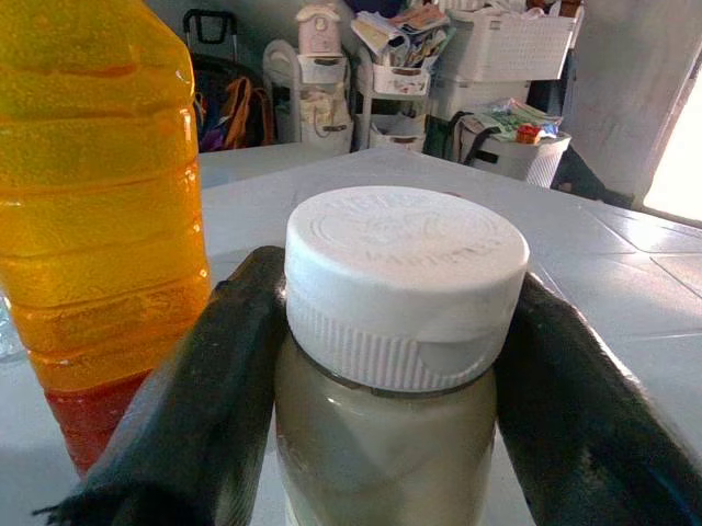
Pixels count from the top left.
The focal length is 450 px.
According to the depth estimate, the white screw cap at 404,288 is 2.2 inches from the camera.
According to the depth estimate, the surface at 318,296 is 2.4 inches from the camera.
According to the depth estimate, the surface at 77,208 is 4.3 inches from the camera.
